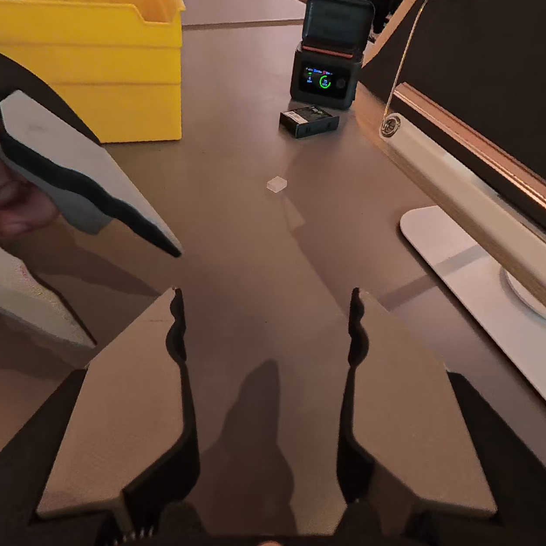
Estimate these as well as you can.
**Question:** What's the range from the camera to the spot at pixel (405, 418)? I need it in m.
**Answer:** 0.074 meters.

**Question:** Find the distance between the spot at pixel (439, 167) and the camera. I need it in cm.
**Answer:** 18.8 centimeters.

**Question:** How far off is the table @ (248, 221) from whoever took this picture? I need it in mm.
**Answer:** 292 millimeters.

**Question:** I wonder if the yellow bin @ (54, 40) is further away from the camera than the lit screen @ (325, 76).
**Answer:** No.

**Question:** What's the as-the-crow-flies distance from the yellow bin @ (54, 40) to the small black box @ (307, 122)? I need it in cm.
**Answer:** 22.6 centimeters.

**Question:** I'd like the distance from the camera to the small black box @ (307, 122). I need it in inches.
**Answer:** 15.6 inches.

